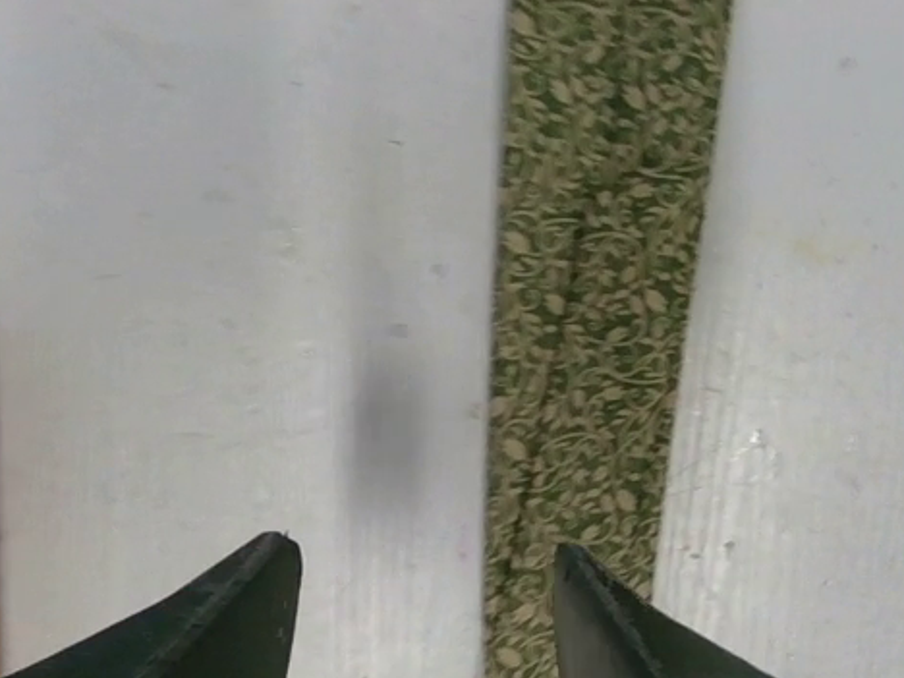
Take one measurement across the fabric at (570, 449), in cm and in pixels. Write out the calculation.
True size ≈ 5.3 cm
Opposite edges: (491, 444), (666, 456)
Size in the image = √((666 − 491)² + (456 − 444)²) = 175 px
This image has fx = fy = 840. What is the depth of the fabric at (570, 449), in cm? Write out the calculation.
Distance from the camera = focal length × true size / size in the image = 840 × 5.3 / 175 = 25.4 cm
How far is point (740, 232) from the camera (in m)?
0.246
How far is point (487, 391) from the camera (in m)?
0.254
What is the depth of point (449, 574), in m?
0.262
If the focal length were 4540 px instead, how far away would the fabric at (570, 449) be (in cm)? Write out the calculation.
Distance from the camera = focal length × true size / size in the image = 4540 × 5.3 / 175 = 137.5 cm
